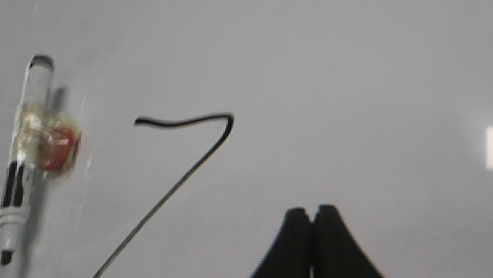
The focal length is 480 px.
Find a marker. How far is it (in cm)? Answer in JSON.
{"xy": [31, 111], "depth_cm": 30.8}
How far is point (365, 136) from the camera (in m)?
0.223
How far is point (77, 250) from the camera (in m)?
0.252
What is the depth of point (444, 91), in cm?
21.8
